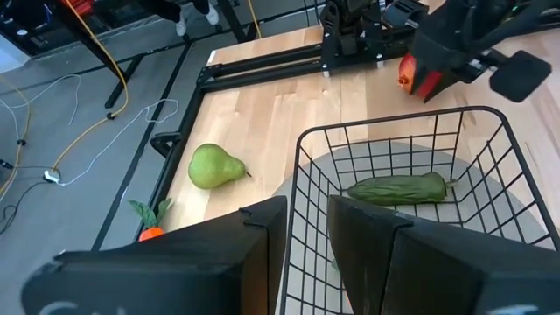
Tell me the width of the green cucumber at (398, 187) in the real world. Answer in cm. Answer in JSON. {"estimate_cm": 4.2}
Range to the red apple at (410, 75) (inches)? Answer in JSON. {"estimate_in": 16.4}
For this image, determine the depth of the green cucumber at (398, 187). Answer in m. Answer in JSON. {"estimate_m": 0.394}
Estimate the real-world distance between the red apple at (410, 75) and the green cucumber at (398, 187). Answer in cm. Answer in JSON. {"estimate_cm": 16.7}
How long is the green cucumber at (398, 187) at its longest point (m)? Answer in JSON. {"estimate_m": 0.142}
